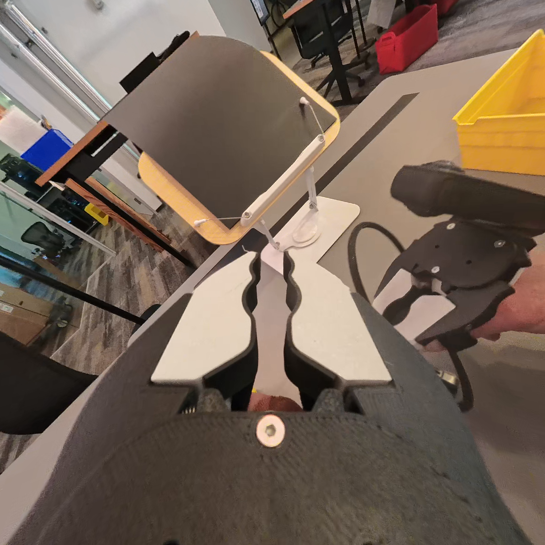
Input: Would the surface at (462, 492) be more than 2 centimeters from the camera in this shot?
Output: Yes
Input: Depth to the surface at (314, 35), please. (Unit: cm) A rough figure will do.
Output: The camera is 244 centimeters from the surface at (314, 35).
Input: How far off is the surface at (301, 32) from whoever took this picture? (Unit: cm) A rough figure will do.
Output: Roughly 241 centimeters.
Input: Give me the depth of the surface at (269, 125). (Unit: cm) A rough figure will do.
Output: Maybe 41 centimeters.
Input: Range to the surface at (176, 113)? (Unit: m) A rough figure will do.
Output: 0.43 meters.
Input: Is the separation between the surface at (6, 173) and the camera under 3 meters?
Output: No
